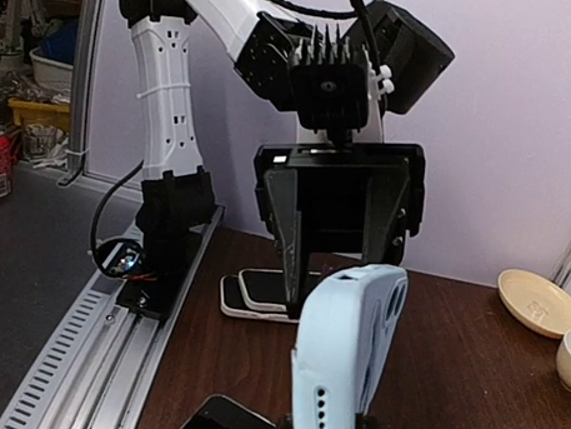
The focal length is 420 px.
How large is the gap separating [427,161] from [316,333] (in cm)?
67.4

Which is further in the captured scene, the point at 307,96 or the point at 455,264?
the point at 455,264

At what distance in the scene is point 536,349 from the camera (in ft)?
1.922

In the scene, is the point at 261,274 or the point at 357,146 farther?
the point at 261,274

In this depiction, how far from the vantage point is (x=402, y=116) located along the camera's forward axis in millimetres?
669

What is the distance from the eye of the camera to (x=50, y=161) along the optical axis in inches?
29.37

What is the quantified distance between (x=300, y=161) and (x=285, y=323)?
35.1cm

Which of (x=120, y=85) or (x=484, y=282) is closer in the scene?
(x=120, y=85)

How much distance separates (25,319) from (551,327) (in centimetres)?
81.5

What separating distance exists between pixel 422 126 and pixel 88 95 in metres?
0.587

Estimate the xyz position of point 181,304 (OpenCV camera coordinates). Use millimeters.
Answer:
(-134, 115, 527)

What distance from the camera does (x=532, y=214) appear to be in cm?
73.5

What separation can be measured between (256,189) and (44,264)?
411 millimetres

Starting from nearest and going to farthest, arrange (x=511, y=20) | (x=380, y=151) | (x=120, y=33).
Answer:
(x=380, y=151) < (x=511, y=20) < (x=120, y=33)

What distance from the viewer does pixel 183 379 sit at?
0.424 metres

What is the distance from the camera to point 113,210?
67.4 centimetres

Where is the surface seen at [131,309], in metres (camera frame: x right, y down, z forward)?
(-0.188, 0.115, 0.487)

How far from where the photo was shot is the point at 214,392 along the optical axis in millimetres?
418

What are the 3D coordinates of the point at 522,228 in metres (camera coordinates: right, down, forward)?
(0.469, 0.029, 0.749)

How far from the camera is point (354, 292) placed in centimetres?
8.5

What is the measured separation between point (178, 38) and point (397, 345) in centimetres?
48.6

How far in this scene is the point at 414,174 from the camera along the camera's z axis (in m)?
0.239

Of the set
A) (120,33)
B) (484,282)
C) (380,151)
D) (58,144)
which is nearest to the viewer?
(380,151)
